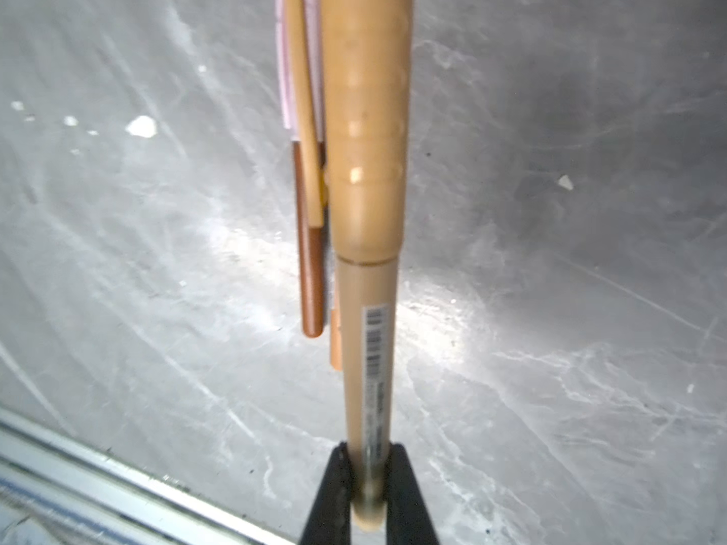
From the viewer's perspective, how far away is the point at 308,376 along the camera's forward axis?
6.88 inches

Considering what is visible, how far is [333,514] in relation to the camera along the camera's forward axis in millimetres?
68

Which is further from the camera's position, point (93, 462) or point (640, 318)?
point (93, 462)

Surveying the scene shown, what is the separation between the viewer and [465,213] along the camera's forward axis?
13.8 cm

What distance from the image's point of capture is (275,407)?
0.185m

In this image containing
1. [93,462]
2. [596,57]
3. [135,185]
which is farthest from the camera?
[93,462]

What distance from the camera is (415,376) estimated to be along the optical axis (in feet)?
0.540

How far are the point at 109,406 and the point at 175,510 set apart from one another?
78 mm

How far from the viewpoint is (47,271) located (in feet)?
0.600

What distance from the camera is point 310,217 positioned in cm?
13.8

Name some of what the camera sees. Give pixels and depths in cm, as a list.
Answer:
- tan pen (370, 343): 6.6 cm

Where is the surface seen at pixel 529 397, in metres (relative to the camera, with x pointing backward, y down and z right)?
(-0.158, 0.054, 0.077)

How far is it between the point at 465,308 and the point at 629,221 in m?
0.068

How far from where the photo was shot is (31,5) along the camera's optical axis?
0.142 m

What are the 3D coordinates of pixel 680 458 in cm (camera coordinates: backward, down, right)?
(-15.5, 8.0, 14.4)

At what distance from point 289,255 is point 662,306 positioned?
0.156 meters

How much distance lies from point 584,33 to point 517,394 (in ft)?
0.448

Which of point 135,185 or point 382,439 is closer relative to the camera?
point 382,439
